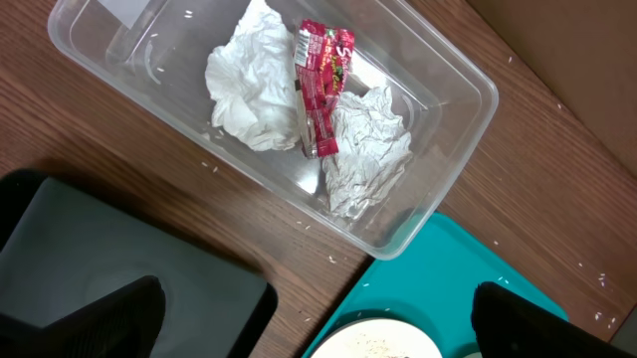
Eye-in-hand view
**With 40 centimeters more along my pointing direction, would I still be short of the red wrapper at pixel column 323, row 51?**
No.

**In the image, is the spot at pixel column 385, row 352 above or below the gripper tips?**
Below.

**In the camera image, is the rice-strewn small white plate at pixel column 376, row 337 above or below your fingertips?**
Below.

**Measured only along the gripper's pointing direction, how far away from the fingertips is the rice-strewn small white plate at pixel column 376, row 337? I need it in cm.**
19.6 centimeters.

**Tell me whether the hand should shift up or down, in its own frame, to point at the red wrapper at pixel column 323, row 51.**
Up.

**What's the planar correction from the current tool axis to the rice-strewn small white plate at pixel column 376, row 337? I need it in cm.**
6.9 centimeters right and 27.1 centimeters down.

